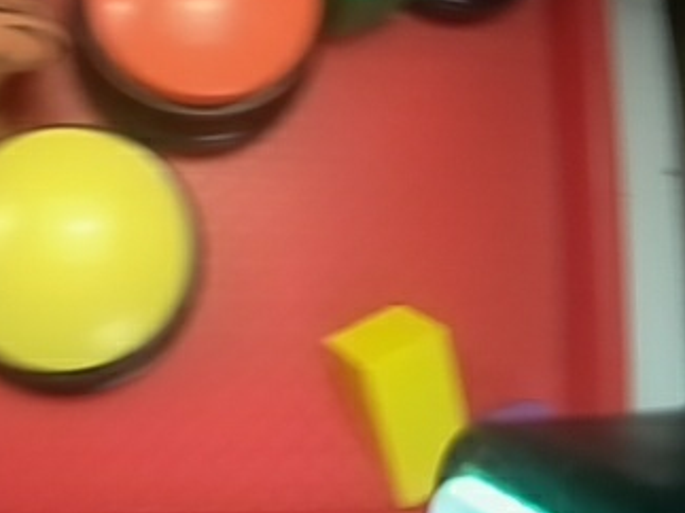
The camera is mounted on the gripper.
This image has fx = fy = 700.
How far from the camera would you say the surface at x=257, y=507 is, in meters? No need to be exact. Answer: 0.24 meters
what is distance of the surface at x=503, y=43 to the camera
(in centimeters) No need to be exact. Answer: 29 centimeters
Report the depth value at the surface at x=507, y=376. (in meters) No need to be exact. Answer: 0.28 meters
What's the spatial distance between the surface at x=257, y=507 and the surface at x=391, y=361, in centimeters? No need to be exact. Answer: 7 centimeters
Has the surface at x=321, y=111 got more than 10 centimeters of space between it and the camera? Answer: yes
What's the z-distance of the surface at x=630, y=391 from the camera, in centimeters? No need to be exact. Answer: 28 centimeters
